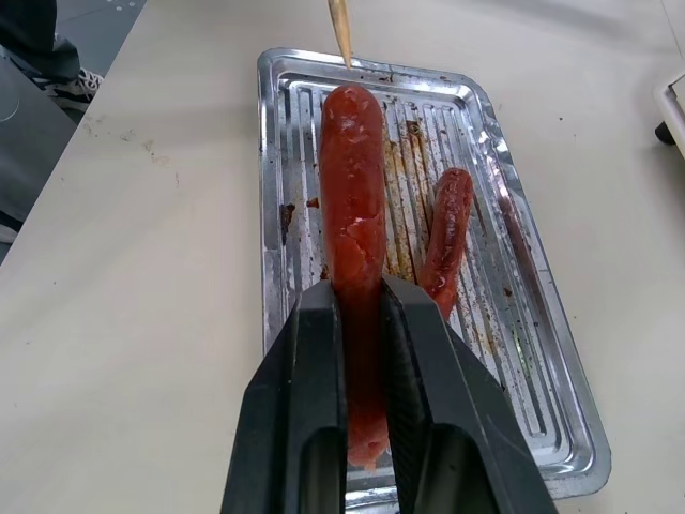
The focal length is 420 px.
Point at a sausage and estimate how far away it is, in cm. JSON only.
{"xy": [355, 230], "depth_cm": 9.0}
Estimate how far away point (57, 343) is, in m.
0.16
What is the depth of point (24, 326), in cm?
15.9
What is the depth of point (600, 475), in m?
0.18
